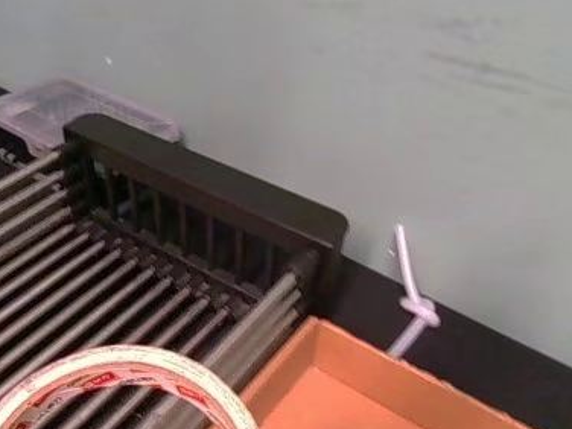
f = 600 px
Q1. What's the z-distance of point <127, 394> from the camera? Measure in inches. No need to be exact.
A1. Approximately 13 inches.

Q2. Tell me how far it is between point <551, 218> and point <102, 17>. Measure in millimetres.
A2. Straight line: 375 millimetres.

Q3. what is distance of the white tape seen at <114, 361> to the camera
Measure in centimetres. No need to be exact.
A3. 18 centimetres from the camera.

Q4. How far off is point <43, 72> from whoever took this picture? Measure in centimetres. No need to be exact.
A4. Estimated at 59 centimetres.

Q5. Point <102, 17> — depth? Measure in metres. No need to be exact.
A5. Looks like 0.50 metres.

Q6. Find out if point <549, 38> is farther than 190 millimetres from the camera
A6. yes

